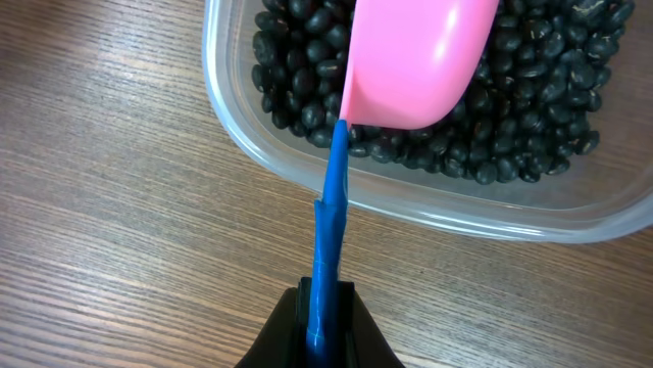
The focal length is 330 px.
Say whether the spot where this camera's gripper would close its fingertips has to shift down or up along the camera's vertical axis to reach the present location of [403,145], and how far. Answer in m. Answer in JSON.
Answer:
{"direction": "up", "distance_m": 0.050}

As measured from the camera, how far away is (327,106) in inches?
5.07

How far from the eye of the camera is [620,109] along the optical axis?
0.166 m

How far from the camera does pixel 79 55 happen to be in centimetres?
17.7

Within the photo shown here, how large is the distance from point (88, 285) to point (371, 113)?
203 millimetres

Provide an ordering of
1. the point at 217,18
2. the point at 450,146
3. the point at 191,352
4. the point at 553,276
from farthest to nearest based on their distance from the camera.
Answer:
the point at 191,352 → the point at 553,276 → the point at 450,146 → the point at 217,18

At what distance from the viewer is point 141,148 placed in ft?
0.606

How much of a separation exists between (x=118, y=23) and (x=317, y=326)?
0.187 metres

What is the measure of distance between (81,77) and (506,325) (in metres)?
0.277

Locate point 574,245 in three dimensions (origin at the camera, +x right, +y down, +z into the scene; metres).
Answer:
(0.138, 0.034, 0.180)

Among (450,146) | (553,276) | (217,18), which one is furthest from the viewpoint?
(553,276)

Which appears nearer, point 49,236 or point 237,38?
point 237,38

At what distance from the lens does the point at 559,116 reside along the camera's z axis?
0.438ft

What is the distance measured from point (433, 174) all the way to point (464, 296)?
0.090 meters

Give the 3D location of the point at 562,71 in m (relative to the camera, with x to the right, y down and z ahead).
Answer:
(0.097, -0.045, 0.132)

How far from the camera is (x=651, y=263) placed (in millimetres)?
179

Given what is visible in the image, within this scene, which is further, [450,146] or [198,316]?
[198,316]

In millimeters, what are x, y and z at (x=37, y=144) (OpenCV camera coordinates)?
(-164, -22, 188)

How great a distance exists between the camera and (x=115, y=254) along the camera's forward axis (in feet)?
0.647

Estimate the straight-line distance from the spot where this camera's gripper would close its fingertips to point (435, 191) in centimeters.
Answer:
5.3

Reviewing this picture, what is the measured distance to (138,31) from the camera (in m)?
0.173

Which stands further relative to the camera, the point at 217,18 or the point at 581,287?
the point at 581,287

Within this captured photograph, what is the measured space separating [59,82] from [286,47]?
0.473 ft

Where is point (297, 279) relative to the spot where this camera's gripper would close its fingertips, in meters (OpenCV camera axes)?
(-0.015, 0.021, 0.098)

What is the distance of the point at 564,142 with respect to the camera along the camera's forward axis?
0.135m

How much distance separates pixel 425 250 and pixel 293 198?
0.080 meters

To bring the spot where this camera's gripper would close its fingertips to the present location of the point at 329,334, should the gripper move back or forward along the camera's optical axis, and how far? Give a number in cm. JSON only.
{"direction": "back", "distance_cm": 2.3}
